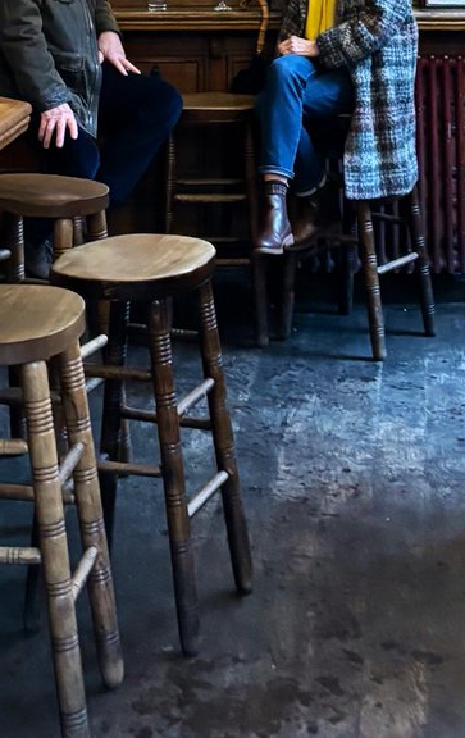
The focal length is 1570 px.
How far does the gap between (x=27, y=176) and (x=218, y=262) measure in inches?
55.2

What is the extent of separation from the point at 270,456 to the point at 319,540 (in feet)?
1.92

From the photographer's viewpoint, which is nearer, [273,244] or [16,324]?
[16,324]

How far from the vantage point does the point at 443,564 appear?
11.5ft

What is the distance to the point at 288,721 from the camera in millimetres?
2834

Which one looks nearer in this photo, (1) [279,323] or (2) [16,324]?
(2) [16,324]

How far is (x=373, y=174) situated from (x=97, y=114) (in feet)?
3.10

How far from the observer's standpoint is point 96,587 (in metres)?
2.85

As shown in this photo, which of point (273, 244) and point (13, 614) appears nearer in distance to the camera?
point (13, 614)

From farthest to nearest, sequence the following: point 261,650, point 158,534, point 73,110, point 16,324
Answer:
point 73,110, point 158,534, point 261,650, point 16,324

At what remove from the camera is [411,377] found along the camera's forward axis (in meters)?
4.97

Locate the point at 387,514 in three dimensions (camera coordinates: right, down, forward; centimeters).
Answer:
(37, 34, 380)

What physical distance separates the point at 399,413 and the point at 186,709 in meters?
1.88

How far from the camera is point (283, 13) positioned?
18.3 ft

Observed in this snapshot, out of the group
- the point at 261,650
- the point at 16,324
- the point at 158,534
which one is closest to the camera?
the point at 16,324

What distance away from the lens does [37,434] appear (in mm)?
2563

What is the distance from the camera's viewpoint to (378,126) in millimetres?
5197

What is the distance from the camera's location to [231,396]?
4.73 metres

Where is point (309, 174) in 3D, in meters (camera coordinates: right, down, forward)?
(0.26, -0.66, 5.28)

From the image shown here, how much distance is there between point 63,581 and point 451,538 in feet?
4.29

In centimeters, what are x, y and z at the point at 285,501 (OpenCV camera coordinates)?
(13, 32, 387)

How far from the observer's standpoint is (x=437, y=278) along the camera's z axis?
598 centimetres

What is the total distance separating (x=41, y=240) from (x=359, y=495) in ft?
5.09
